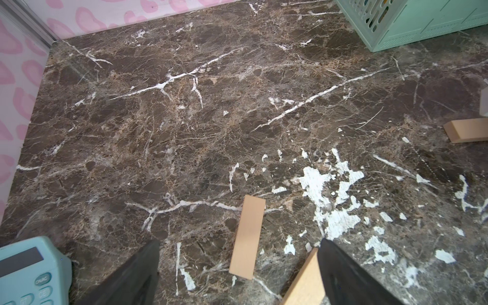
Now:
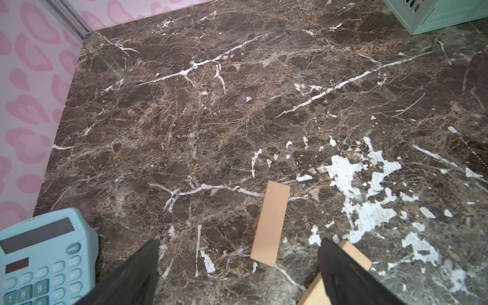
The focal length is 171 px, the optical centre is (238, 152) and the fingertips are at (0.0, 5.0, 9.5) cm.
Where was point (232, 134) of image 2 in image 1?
[210, 149]
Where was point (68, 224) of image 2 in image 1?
[36, 253]
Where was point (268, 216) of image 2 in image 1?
[246, 229]
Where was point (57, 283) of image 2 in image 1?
out of view
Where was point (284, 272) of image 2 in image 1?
[261, 283]
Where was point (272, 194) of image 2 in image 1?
[248, 207]
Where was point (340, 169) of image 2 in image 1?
[311, 179]
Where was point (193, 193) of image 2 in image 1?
[171, 211]
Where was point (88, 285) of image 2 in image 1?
out of view
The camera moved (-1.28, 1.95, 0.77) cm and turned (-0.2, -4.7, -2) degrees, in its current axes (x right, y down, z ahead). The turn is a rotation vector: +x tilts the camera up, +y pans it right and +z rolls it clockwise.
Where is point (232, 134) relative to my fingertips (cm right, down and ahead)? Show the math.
In image 1: (210, 149)
Lens distortion: small, but non-square pixels can throw off triangulation
Estimated depth ≈ 26.9 cm
Right of the camera ≈ -0.9 cm
Down from the camera ≈ -2.6 cm
From the fingertips = (right, down, depth) - fingertips = (-0.9, -2.6, 26.9) - (0.0, 5.0, 9.5) = (-0.9, -7.6, 17.4) cm
Between the fingers? no
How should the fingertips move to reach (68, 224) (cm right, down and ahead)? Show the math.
In image 1: (36, 253)
Lens distortion: small
Corrected for the turn = (36, 253) rotated by (0.2, 4.7, 2) degrees = (64, 237)
Shift in y = 237 - 224 = 13 px
Pixels from centre = 237 - 152 = 85 px
Depth = (focal length · move down - pixels from centre · move ahead) / shift = (171 · 1.95 - 85 · 0.77) / 13 = (333.45 - 65.45) / 13 = 268 / 13 = 20.6 cm
Right of the camera ≈ -20.5 cm
Down from the camera ≈ 8.1 cm
From the fingertips = (right, down, depth) - fingertips = (-20.5, 8.1, 20.6) - (0.0, 5.0, 9.5) = (-20.5, 3.1, 11.1) cm
Between the fingers? no
